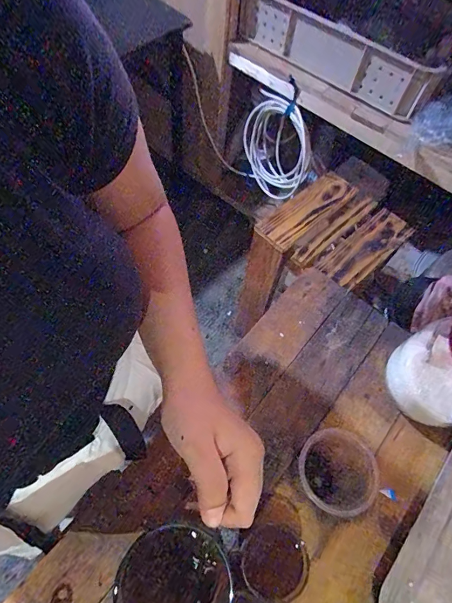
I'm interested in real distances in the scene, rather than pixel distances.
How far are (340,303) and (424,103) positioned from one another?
62.6cm

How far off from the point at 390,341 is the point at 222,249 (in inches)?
21.19

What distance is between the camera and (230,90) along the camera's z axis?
1187mm

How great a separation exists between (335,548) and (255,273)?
0.642 meters

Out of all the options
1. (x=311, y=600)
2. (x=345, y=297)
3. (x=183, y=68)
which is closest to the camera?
(x=311, y=600)

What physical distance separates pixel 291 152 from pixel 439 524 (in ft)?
3.377

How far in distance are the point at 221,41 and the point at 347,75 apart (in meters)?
0.391

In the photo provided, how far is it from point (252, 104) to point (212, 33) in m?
0.219

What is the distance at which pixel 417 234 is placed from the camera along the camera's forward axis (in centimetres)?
128.6

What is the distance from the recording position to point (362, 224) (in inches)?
39.18

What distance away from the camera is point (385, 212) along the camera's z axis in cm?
96.4

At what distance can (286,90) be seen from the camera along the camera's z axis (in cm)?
105.5

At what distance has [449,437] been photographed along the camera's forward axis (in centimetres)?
55.5

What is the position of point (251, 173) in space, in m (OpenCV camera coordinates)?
(0.089, -0.455, 1.340)

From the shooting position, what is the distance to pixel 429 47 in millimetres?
802

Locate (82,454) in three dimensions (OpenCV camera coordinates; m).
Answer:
(-0.142, 0.151, 0.373)

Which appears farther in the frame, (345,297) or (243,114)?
(243,114)

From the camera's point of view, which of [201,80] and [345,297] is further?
[201,80]

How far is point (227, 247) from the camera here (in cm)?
102.7

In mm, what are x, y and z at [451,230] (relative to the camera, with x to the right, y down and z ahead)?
(699, -221, 1169)

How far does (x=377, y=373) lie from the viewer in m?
0.604

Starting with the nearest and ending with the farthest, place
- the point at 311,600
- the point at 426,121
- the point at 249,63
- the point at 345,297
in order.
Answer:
1. the point at 311,600
2. the point at 345,297
3. the point at 426,121
4. the point at 249,63

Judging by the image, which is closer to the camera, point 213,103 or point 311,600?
point 311,600
